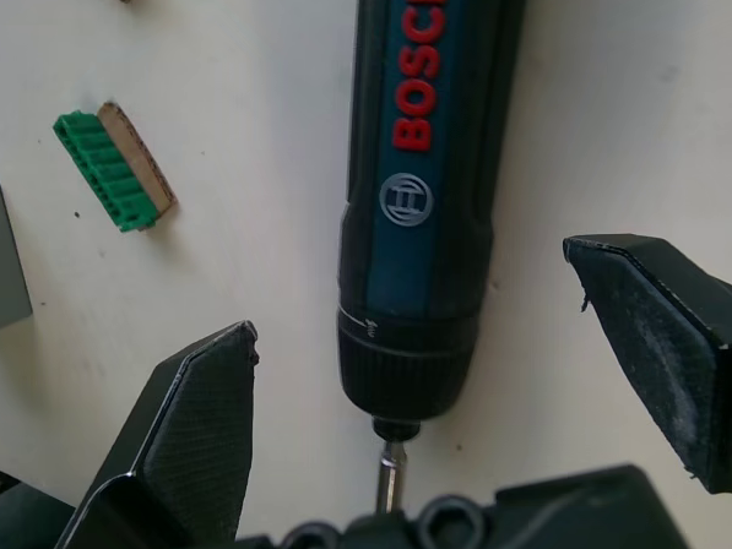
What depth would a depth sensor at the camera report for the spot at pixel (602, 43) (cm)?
About 10.6 cm
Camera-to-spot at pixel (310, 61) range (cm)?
About 13.5 cm
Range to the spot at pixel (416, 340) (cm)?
About 12.1 cm
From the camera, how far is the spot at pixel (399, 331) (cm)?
About 12.1 cm
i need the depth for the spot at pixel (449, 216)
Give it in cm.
About 10.9 cm
